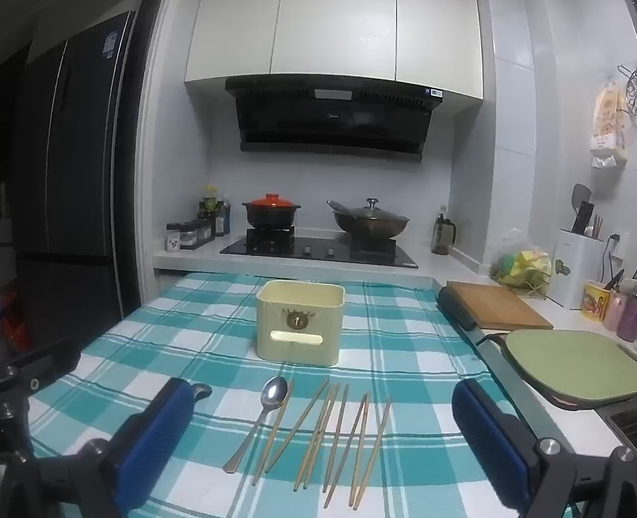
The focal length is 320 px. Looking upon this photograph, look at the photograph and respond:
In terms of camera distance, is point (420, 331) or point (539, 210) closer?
point (420, 331)

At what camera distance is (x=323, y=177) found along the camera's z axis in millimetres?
1550

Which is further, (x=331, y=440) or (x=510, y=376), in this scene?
(x=510, y=376)

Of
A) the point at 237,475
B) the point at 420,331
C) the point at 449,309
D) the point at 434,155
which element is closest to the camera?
the point at 237,475

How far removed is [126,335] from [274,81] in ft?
3.459

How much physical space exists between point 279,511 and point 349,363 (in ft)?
1.159

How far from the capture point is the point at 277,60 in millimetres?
1078

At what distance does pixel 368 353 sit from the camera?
2.048ft

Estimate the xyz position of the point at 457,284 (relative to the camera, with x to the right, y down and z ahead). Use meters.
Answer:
(0.418, 0.071, 0.881)

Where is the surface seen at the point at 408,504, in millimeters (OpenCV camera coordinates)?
(104, 279, 267)

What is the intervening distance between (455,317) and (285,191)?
108.8cm

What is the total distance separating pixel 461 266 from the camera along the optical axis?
1.232m

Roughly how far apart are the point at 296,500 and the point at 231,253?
0.973 metres

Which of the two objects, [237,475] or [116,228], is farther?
[116,228]

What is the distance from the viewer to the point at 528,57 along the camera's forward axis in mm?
875

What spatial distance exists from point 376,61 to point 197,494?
4.503 feet

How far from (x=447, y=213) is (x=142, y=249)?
141.7 centimetres

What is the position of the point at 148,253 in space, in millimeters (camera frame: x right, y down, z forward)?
(-630, -31, 1047)

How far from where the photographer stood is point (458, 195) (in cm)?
139.3

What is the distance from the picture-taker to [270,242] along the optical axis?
4.282ft

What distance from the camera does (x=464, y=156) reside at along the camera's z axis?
4.291 feet

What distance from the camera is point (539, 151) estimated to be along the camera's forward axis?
94.2 cm

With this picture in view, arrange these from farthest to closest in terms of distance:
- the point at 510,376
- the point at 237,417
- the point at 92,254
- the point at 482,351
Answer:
1. the point at 92,254
2. the point at 482,351
3. the point at 510,376
4. the point at 237,417
